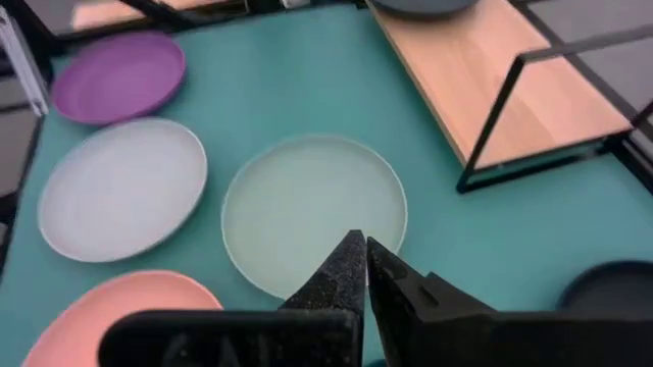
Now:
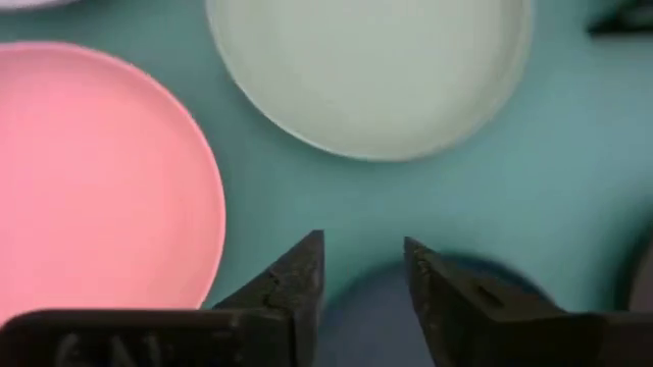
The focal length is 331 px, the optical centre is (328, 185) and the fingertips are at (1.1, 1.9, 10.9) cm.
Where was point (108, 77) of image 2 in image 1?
[162, 282]
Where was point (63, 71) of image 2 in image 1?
[138, 285]
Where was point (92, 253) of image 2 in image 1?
out of view
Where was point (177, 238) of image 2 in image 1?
out of view
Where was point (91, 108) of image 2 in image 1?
[150, 303]
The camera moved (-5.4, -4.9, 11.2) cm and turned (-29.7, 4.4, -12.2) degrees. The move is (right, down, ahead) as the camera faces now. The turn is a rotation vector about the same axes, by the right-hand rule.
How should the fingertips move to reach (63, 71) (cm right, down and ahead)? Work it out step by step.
In image 1: (138, 285)
Lens distortion: small
With the camera's turn undone = (138, 285) rotated by (29.7, -4.4, 12.2) degrees = (101, 62)
Disparity in x = 101 - 63 = 38 px
Pixels from centre = 101 - 328 = -227 px
Depth = (focal length * move right - pixels from centre * move ahead) / disparity = (331 * (-5.4) - (-227) * 11.2) / 38 = (-1787.4 - (-2542.4)) / 38 = 755 / 38 = 19.9 cm
Right of the camera ~ -16.2 cm
Down from the camera ~ -7.0 cm
Offset = (right, down, depth) - fingertips = (-16.2, -7.0, 19.9) - (1.1, 1.9, 10.9) = (-17.3, -8.9, 9.0) cm
Between the fingers? no
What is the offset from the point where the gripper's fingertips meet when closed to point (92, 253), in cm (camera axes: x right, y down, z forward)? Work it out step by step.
In image 1: out of view, so can't triangulate
Depth by eye ~ 20.3 cm
Right of the camera ~ -14.7 cm
Down from the camera ~ 4.2 cm
Offset = (right, down, depth) - fingertips = (-14.7, 4.2, 20.3) - (1.1, 1.9, 10.9) = (-15.8, 2.3, 9.4) cm
Between the fingers? no
